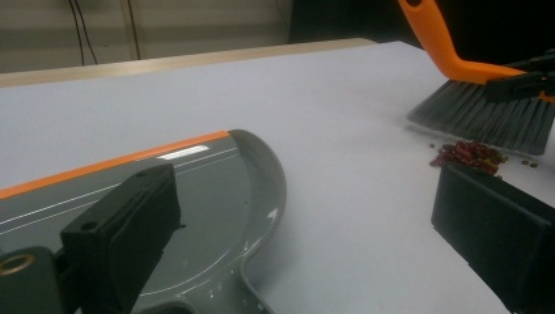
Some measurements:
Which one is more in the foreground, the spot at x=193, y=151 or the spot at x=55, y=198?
the spot at x=55, y=198

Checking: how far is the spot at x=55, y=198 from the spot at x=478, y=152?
36.7 cm

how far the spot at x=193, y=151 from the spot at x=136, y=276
18.5 cm

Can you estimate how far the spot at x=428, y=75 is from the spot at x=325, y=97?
23.8 cm

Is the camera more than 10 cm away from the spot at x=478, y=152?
yes

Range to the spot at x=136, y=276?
6.8 cm

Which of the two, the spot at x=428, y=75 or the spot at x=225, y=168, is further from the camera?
the spot at x=428, y=75

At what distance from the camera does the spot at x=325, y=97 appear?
36.9 cm

